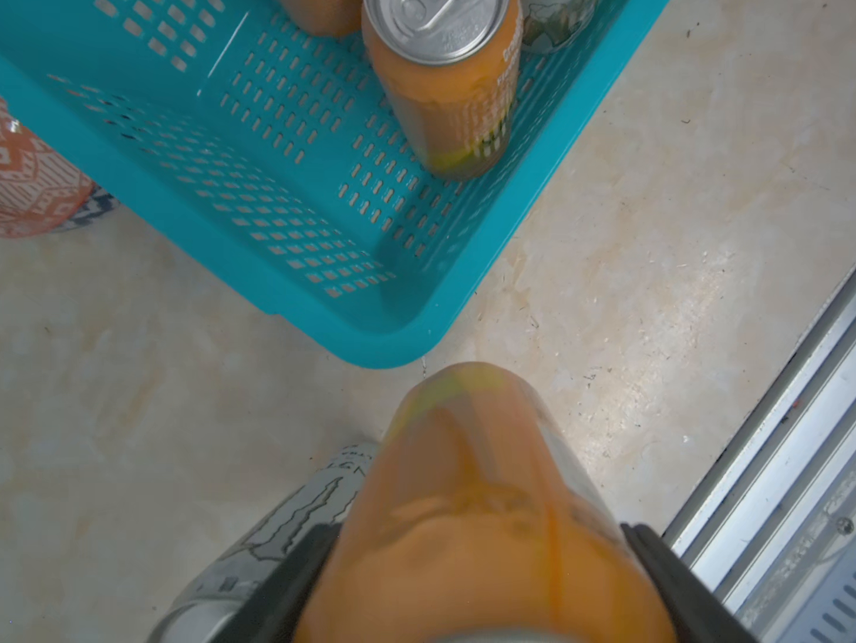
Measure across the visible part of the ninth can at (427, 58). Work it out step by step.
Real span ~ 5.8 cm
Opposite edges: (371, 58), (518, 58)
Span in the image = 518 - 371 = 147 px
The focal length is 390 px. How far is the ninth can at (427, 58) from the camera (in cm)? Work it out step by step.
Distance = focal length * real span / span in the image = 390 * 5.8 / 147 = 15.4 cm
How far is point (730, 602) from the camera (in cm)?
25.5
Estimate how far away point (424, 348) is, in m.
0.158
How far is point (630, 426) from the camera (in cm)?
25.9
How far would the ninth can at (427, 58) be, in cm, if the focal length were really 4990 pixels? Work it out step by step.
Distance = focal length * real span / span in the image = 4990 * 5.8 / 147 = 196.9 cm
